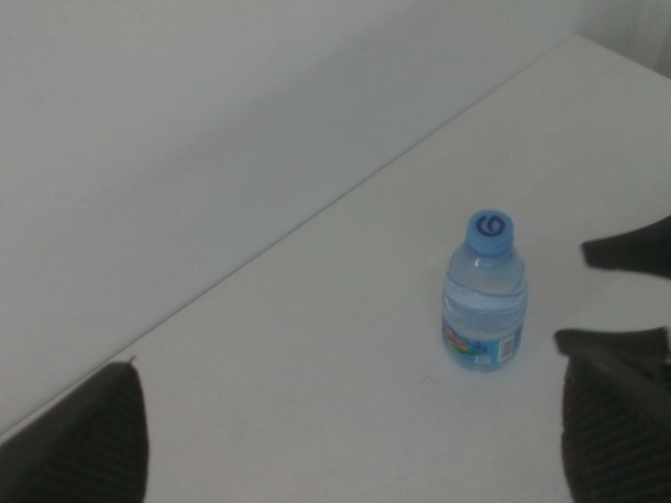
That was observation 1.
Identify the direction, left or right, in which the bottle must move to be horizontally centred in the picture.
Left
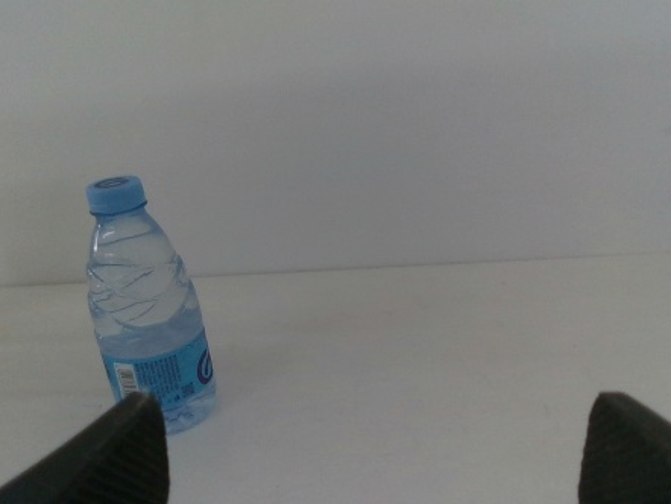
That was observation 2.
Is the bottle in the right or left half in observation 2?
Left
